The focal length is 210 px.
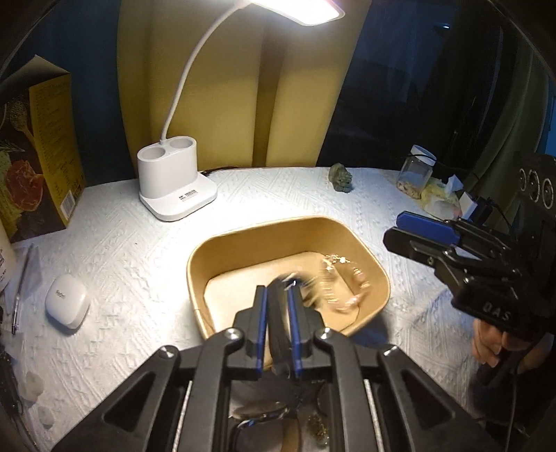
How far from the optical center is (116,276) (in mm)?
181

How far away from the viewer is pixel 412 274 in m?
0.260

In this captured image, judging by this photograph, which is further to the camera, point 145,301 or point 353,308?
point 353,308

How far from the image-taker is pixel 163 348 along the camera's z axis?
0.066m

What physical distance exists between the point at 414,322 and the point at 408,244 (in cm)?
14.9

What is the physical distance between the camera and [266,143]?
0.372m

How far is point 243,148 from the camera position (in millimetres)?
355

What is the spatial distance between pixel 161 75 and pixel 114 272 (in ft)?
0.830

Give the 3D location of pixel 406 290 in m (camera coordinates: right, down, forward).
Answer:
(0.173, 0.071, 0.238)

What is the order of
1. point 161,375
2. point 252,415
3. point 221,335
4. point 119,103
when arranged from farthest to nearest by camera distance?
point 119,103, point 252,415, point 221,335, point 161,375

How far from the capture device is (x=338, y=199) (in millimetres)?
353

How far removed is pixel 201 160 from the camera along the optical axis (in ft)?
1.089

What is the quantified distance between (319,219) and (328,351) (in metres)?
0.164

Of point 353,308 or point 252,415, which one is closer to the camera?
point 252,415

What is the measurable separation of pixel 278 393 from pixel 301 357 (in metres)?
0.112

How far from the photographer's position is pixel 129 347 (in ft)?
0.451

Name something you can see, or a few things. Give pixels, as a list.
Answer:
- dark-strapped wristwatch (278, 334)

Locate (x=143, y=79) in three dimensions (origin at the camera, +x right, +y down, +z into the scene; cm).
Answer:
(-19.2, -23.1, 20.2)
